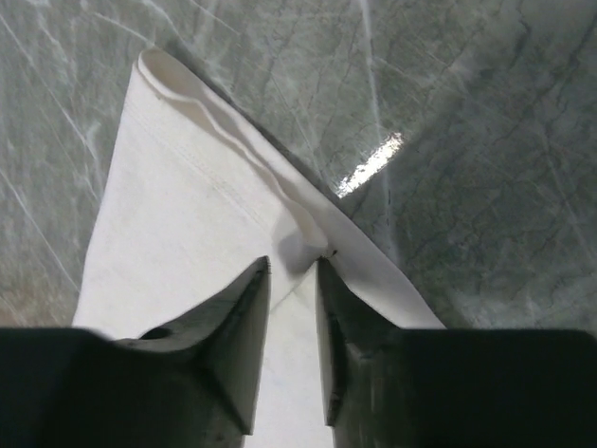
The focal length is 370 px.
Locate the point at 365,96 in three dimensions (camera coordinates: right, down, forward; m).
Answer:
(0.022, -0.042, 0.120)

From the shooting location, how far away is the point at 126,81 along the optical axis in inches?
6.87

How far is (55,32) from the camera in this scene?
18.8 cm

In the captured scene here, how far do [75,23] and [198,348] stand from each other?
187mm

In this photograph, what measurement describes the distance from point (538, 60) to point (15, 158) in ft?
1.01

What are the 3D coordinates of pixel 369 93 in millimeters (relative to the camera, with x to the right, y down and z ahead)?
(23, -42, 120)

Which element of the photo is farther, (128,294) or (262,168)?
(128,294)

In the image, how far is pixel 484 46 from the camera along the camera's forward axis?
9.9 cm

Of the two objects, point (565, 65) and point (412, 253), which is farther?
point (412, 253)

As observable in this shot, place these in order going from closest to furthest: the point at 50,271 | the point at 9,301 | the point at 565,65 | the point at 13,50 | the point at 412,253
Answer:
the point at 565,65 < the point at 412,253 < the point at 13,50 < the point at 50,271 < the point at 9,301

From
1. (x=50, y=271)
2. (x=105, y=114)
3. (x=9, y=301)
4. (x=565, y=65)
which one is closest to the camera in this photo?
(x=565, y=65)

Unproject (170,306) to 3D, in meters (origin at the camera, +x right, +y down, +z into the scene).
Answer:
(-0.078, 0.050, 0.227)

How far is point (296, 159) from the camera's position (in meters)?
0.14

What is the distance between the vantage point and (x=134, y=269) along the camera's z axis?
9.11 inches

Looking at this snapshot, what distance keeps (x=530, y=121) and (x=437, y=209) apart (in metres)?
0.04

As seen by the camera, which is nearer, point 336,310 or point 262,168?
point 336,310

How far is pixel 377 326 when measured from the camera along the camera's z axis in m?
0.08

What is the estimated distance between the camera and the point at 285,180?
0.479ft

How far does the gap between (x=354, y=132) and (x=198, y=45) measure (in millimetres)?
74

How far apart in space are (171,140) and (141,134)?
2.0cm

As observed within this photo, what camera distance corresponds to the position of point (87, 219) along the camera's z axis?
0.24m

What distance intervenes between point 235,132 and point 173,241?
8.0 cm

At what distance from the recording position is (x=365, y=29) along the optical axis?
4.44 inches
